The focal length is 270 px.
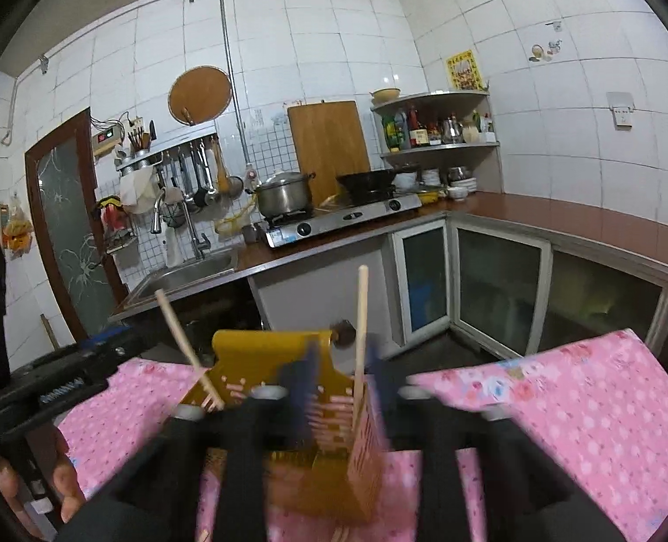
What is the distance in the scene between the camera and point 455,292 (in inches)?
50.73

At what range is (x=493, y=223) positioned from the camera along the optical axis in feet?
2.994

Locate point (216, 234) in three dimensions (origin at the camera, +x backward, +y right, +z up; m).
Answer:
(-1.356, -0.637, 0.197)

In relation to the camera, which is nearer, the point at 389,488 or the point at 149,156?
the point at 389,488

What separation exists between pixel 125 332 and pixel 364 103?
5.798 ft

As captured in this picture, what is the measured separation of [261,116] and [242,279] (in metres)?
0.931

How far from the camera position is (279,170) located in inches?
55.99

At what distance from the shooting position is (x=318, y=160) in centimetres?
145.7

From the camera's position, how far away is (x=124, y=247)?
1.065m

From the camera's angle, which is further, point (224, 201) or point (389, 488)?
point (224, 201)

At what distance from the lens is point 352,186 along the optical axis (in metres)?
1.264

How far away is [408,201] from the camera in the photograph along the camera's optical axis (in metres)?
1.173

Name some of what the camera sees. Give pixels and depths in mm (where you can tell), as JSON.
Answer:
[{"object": "holder", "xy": [272, 352], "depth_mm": 192}, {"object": "upright chopstick", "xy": [361, 329]}, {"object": "leaning chopstick", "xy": [182, 338]}, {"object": "tablecloth", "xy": [559, 421]}]

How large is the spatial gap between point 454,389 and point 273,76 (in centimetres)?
167.6

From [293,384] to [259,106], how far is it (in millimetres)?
1586

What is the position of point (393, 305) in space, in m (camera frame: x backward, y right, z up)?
(-1.266, 0.286, -0.165)

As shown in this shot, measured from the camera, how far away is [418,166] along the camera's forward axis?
1.492 m

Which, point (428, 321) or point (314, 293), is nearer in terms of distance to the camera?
point (314, 293)
